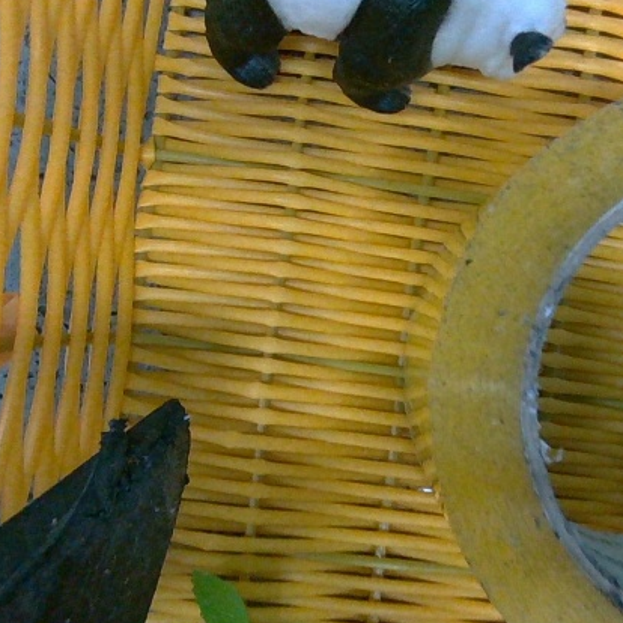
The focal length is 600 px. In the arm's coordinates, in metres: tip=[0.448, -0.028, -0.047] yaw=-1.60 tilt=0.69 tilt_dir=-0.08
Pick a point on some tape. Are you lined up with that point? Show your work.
Tape: at (492, 398)
Going straight down, the gripper lands at: (439, 423)
Error right in the image ≈ 0.006 m
Error up in the image ≈ 0.004 m
Image right, in the arm's axes = (cos(yaw), sin(yaw)) = (cos(-1.60), sin(-1.60)) = (-0.029, -1.000)
Image up, in the arm's axes = (-sin(yaw), cos(yaw)) = (1.000, -0.029)
Move = error right · image right + error up · image up = 0.006 · (-0.029, -1.000) + 0.004 · (1.000, -0.029) = (0.004, -0.006) m
Goal = tip + move = (0.448, -0.028) + (0.004, -0.006) = (0.452, -0.034) m
Distance to move = √(0.004² + (-0.006)²) = 0.007 m
Lined up (within 0.02 m)? 0.007 < 0.02, so yes
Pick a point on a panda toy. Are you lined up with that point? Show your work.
Panda toy: at (379, 6)
Going straight down, the gripper lands at: (439, 423)
Error right in the image ≈ -0.012 m
Error up in the image ≈ 0.073 m
Image right, in the arm's axes = (cos(yaw), sin(yaw)) = (cos(-1.60), sin(-1.60)) = (-0.029, -1.000)
Image up, in the arm's axes = (-sin(yaw), cos(yaw)) = (1.000, -0.029)
Move = error right · image right + error up · image up = -0.012 · (-0.029, -1.000) + 0.073 · (1.000, -0.029) = (0.073, 0.010) m
Goal = tip + move = (0.448, -0.028) + (0.073, 0.010) = (0.521, -0.018) m
Distance to move = √(0.073² + 0.010²) = 0.074 m
Lined up (within 0.02 m)? 0.074 ≥ 0.02, so no
